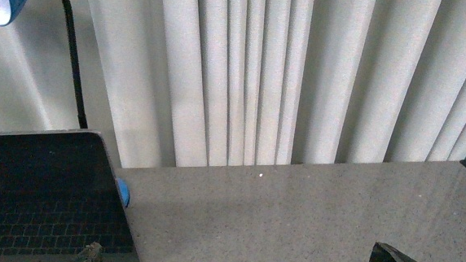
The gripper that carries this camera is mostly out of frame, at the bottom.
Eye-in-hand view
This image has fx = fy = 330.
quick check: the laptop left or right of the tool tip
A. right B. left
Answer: B
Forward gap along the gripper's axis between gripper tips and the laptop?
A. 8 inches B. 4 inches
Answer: A
